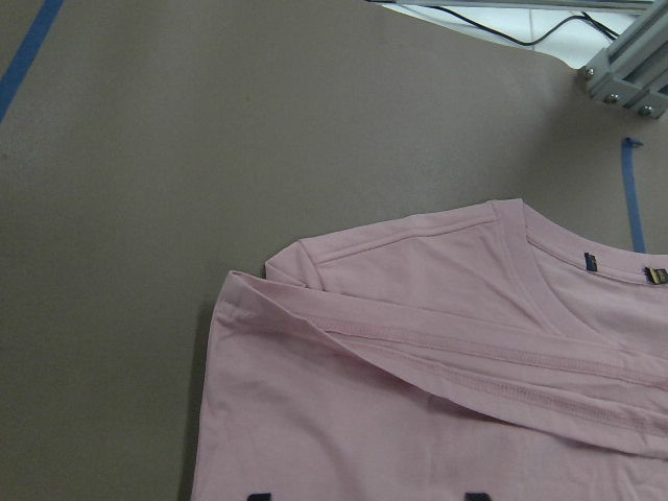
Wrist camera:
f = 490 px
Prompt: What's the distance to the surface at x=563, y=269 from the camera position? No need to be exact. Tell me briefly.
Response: Roughly 305 millimeters from the viewpoint.

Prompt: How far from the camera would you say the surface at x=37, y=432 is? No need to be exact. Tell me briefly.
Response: Somewhere near 199 millimeters.

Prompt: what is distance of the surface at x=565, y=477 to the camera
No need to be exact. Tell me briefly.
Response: The surface at x=565, y=477 sits about 252 millimeters away.

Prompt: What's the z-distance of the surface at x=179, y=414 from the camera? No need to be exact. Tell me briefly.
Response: I'd estimate 217 millimeters.

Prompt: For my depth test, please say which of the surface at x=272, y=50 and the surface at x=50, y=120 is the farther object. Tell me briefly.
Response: The surface at x=272, y=50 lies farther out.

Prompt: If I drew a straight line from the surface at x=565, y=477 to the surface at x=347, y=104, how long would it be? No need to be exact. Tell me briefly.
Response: About 247 millimeters apart.

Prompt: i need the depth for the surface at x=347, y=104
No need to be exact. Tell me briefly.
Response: The surface at x=347, y=104 sits about 310 millimeters away.

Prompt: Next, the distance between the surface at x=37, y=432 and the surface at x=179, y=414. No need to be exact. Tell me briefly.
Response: Straight line: 56 millimeters.

